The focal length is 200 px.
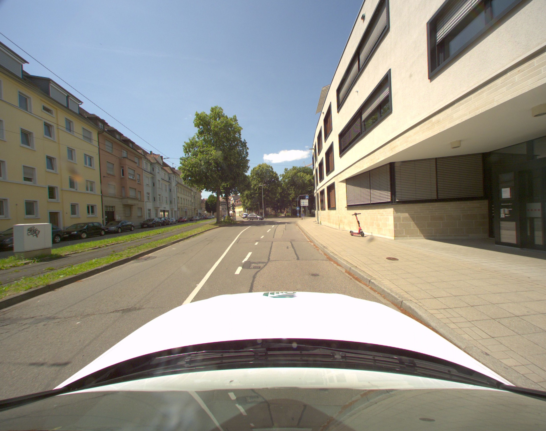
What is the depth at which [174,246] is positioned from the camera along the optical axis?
36.2ft

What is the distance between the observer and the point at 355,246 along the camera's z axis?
7.68 metres

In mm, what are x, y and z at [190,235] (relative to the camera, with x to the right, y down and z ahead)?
(-6497, 1559, 15322)

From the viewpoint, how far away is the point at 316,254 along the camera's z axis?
7483 mm

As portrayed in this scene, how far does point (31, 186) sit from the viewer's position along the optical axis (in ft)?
58.9

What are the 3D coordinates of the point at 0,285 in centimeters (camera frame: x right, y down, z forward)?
(-719, 182, 531)

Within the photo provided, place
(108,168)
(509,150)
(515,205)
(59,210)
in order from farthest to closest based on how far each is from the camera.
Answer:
(108,168)
(59,210)
(509,150)
(515,205)

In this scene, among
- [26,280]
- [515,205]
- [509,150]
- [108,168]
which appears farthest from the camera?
[108,168]

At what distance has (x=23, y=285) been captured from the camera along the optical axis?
490 cm

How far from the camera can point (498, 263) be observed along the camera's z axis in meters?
4.55

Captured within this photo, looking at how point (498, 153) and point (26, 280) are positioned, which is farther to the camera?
point (498, 153)

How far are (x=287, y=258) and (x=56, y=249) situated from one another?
40.3ft

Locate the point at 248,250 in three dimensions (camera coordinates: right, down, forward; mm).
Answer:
(-1205, 1499, 8561)

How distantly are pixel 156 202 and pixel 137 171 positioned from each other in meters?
8.23

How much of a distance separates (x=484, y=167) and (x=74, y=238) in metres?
27.1

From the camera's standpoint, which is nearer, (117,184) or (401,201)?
(401,201)

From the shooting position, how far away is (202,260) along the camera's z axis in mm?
7021

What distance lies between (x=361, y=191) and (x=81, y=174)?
30602mm

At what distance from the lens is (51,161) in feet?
68.8

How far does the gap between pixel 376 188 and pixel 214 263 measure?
827 cm

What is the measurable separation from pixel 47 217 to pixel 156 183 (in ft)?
88.1

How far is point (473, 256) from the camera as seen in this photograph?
17.5ft
